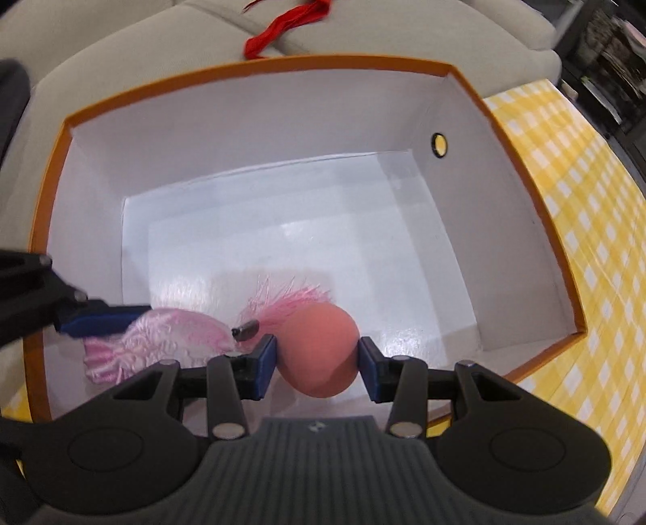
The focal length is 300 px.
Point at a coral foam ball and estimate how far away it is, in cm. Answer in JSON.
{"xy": [317, 338], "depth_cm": 13.1}
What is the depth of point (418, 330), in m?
0.228
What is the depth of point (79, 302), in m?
0.104
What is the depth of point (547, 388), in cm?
22.1
